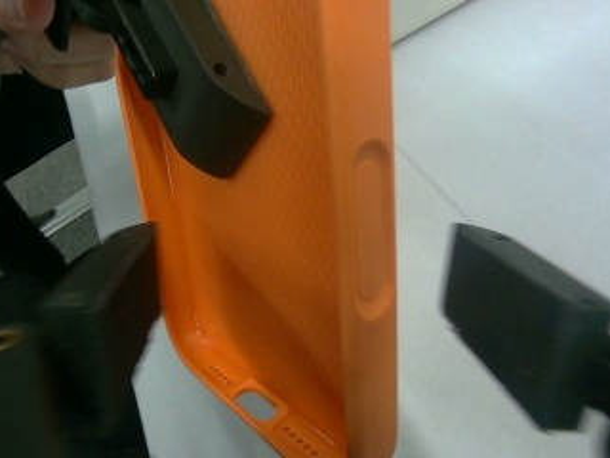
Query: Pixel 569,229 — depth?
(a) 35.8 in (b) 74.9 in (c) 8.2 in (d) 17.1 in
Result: c
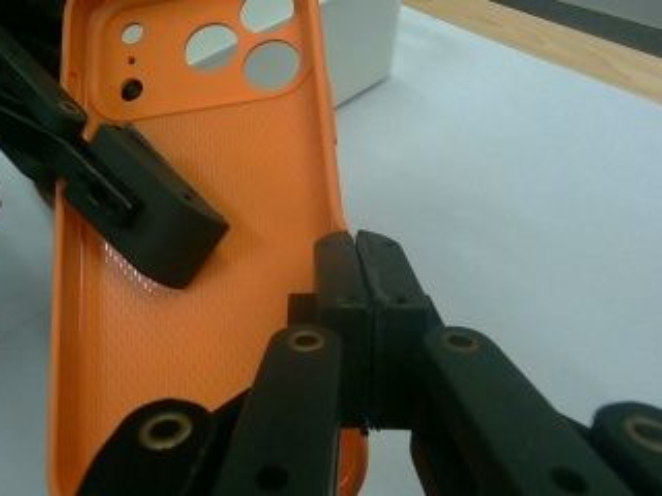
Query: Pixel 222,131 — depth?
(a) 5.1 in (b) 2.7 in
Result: a
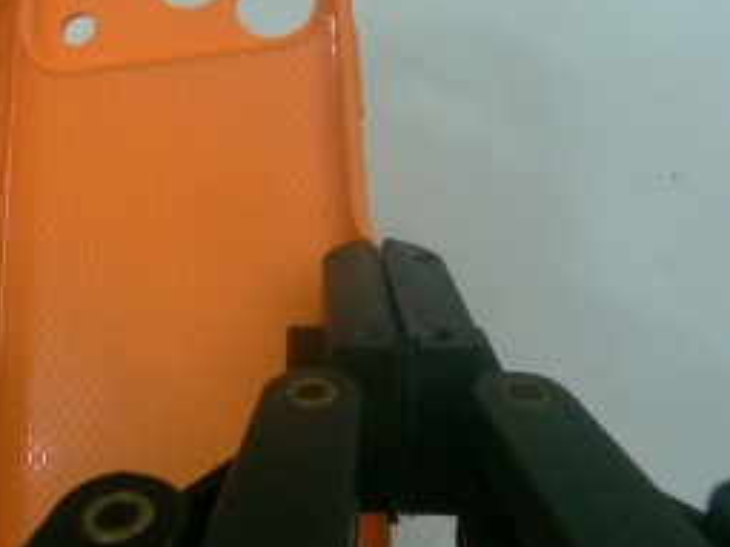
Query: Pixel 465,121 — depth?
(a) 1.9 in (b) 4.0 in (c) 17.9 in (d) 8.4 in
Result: d
